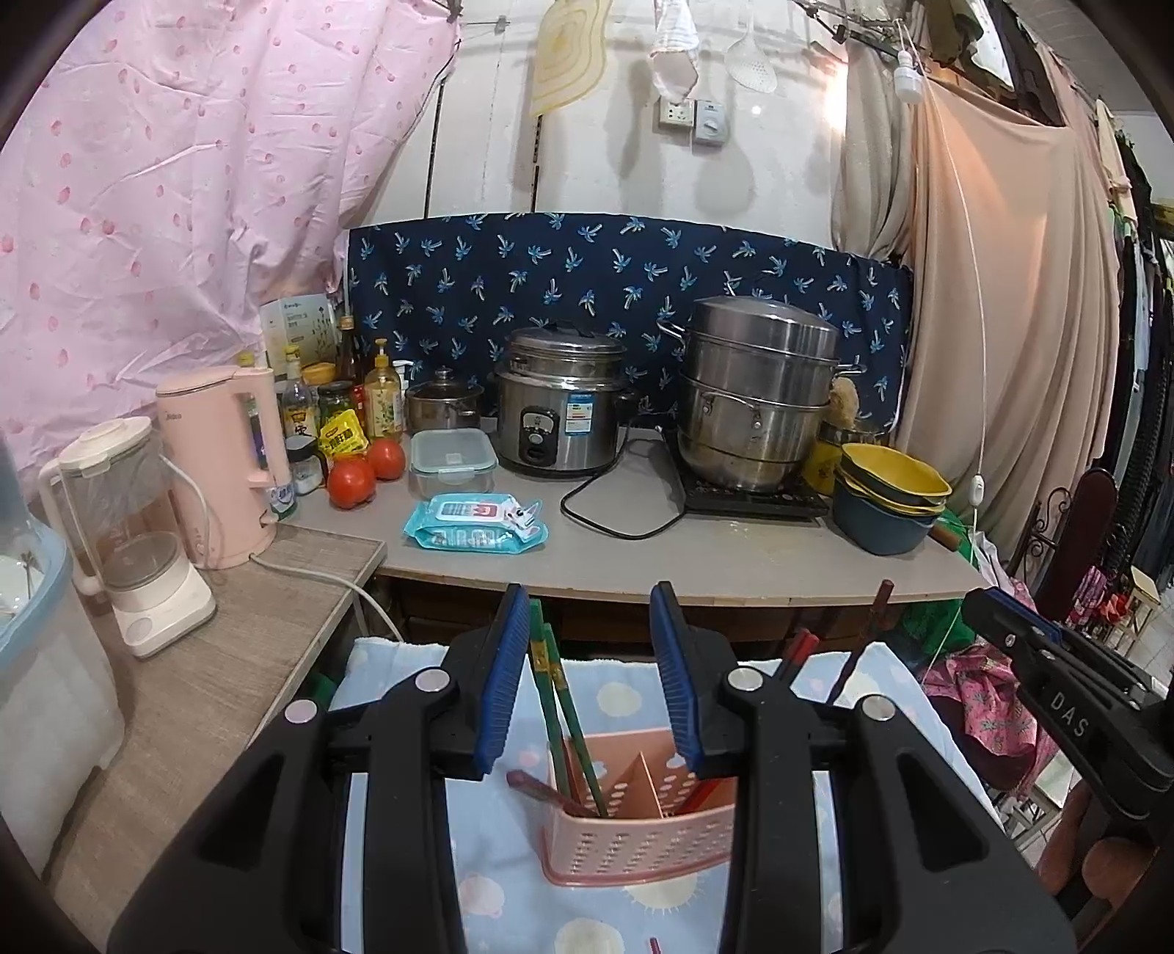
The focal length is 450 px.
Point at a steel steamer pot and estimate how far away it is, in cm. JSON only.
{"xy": [759, 404], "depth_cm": 68.7}
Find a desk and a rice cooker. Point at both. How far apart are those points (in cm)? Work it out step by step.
Desk: at (733, 566), depth ~ 63.3 cm
Rice cooker: at (561, 426), depth ~ 79.1 cm
Difference across the image ~ 34.1 cm
Depth difference = 79.1 - 63.3 = 15.8 cm
Distance = sqrt(difference across the image**2 + depth difference**2) = sqrt(34.1**2 + 15.8**2) = 37.6 cm
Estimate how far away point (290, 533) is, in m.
0.542
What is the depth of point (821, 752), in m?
0.062
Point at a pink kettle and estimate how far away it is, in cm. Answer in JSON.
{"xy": [220, 456], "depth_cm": 41.2}
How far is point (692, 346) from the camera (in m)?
0.756
